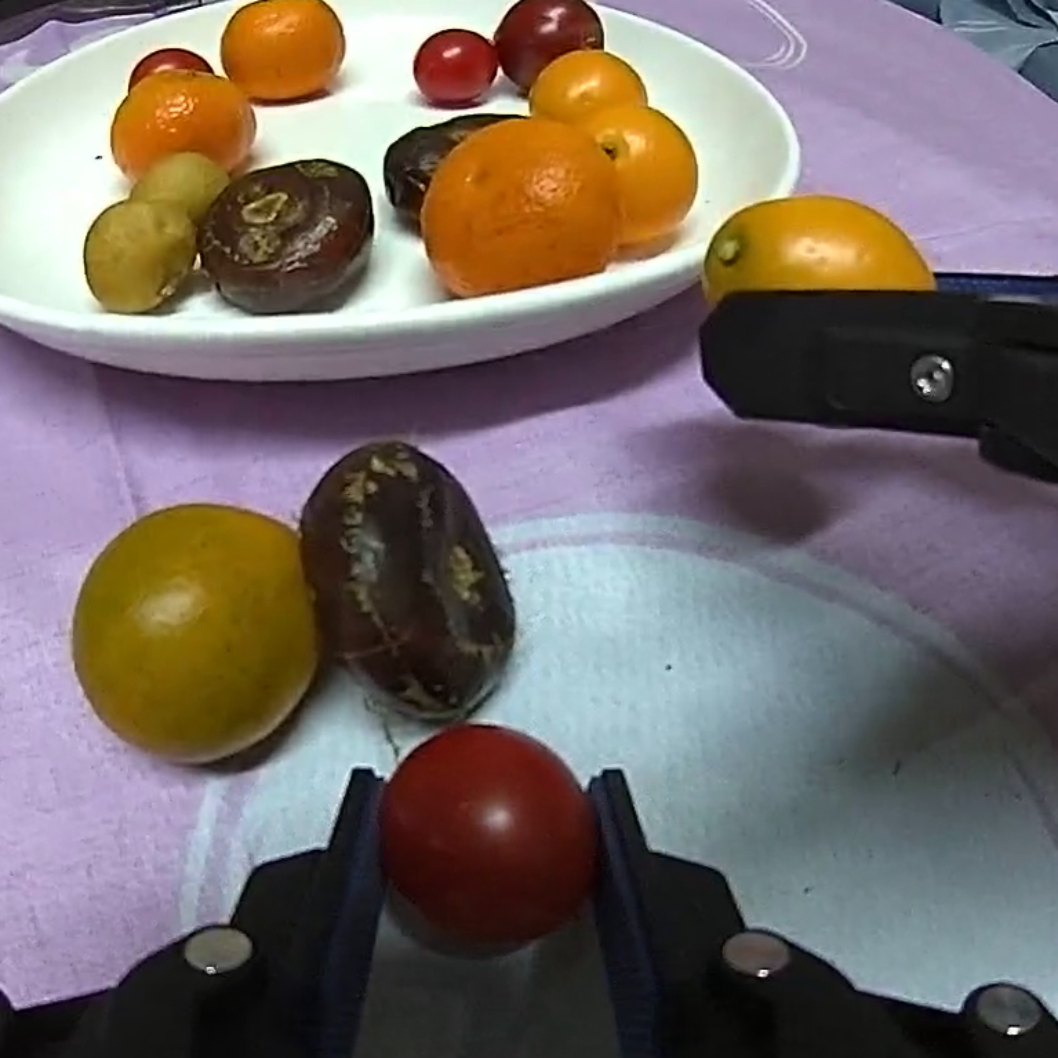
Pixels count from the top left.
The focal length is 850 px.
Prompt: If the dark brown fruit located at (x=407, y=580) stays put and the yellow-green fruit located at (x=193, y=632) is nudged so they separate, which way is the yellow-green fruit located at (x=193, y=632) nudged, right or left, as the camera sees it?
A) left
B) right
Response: A

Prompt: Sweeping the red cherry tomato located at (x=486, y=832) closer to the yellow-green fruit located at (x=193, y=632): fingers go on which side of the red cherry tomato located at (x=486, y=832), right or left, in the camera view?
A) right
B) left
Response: A

